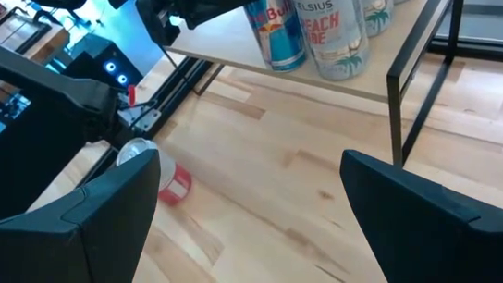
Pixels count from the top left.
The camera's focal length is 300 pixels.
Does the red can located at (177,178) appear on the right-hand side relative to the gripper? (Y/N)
N
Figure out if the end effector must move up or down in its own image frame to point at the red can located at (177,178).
down
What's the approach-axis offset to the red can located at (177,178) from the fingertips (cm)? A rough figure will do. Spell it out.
thirty-one centimetres
